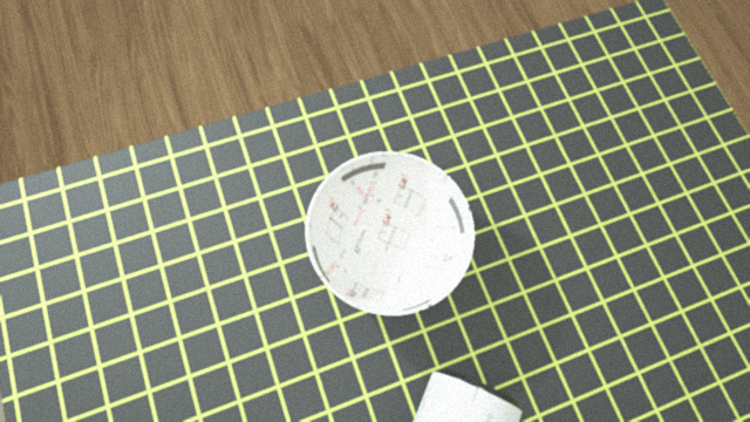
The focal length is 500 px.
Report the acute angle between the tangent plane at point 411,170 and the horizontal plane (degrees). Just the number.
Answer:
72
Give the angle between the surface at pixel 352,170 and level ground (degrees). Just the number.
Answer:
76
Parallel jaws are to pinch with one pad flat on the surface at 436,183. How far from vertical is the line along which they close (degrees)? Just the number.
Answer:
73
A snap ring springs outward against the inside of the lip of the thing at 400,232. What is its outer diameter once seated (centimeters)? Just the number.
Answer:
12.2
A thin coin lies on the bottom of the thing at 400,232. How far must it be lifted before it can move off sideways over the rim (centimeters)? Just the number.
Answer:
5.1
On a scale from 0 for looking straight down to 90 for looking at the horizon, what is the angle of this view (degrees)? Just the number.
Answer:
18
